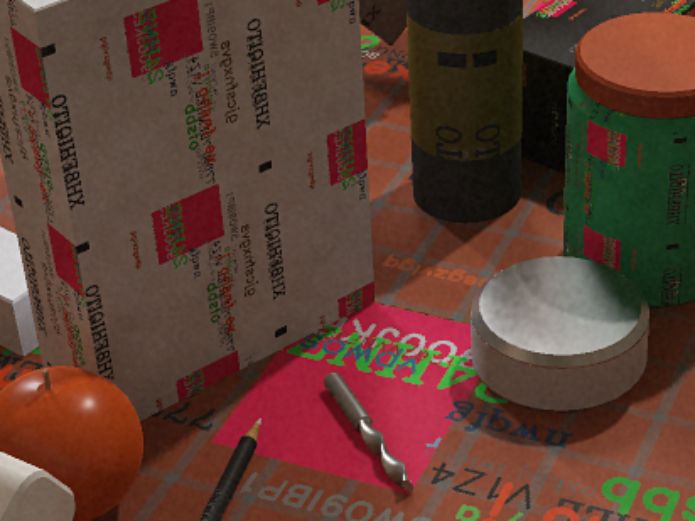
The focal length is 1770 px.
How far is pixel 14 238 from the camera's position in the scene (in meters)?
0.902

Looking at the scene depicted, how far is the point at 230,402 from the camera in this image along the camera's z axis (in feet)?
2.769

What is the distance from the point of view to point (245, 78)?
2.559 ft

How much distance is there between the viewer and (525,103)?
981 mm

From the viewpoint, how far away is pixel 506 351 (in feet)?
2.666
